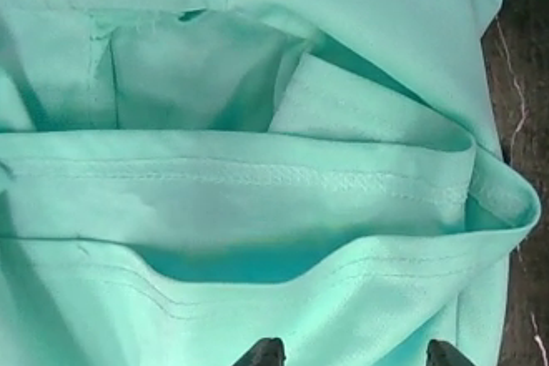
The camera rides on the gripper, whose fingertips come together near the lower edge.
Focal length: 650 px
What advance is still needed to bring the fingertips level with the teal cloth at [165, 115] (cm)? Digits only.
10.4
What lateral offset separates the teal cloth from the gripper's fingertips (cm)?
left: 6.5
